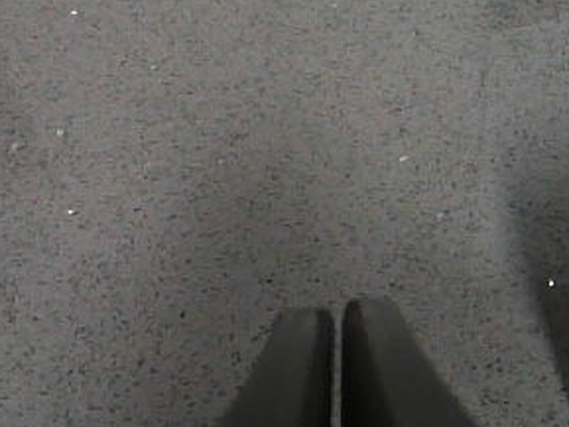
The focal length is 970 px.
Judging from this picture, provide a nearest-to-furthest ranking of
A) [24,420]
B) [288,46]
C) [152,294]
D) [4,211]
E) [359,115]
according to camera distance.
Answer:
[24,420] → [152,294] → [4,211] → [359,115] → [288,46]

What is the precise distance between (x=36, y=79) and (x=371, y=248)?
0.201 meters

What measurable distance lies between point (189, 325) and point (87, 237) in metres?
0.068

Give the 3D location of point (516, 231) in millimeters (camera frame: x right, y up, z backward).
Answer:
(103, -8, -429)

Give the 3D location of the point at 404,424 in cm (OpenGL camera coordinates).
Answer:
(1.1, -1.9, -9.0)

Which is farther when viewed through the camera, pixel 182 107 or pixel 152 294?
pixel 182 107

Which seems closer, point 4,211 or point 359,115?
point 4,211

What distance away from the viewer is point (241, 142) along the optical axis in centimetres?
46.8

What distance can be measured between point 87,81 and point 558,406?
0.278 m

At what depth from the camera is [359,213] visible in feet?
1.435

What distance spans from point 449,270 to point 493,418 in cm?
7.0

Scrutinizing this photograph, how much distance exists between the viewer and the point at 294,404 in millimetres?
93

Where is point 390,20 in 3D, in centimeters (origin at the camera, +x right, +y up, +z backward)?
(5.9, 10.7, -53.2)

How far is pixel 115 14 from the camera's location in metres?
0.537

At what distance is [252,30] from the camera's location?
527mm

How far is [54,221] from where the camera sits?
0.437 m

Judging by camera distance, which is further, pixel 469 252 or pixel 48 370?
pixel 469 252

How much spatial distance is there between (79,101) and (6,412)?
0.172 meters

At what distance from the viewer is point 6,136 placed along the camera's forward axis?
474mm

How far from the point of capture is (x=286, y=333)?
0.114 metres

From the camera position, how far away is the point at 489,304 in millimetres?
404

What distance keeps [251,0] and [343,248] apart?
18.8 cm

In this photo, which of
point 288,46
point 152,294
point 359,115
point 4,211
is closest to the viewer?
point 152,294
